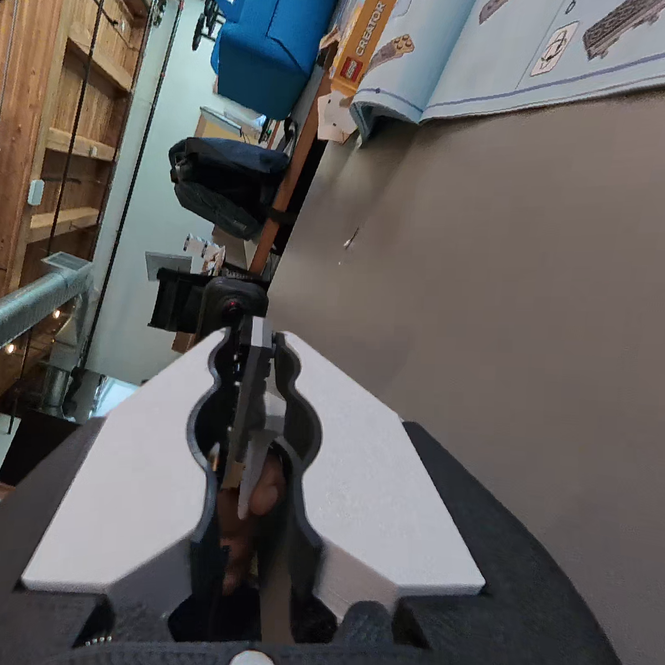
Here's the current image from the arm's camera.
The camera's distance to the lego strip located at (251, 394) comes out to 143 millimeters.
In the depth comparison of the spot at (68, 603) and the table located at (557, 359), the closer one is the spot at (68, 603).
Out of the spot at (551, 59) and the spot at (354, 134), closest to the camera is the spot at (551, 59).
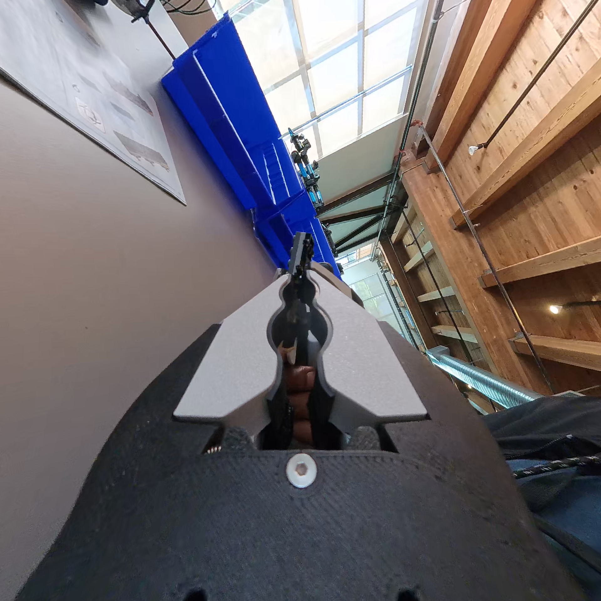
The camera's distance to the dark grey lego plate assembly located at (301, 253) comes out to 151 millimeters.
In the depth comparison of the spot at (425, 104) and the spot at (33, 64), the closer one is the spot at (33, 64).
Out of the grey-brown table located at (97, 292) and the open instruction booklet located at (97, 97), closest to the camera is the grey-brown table.
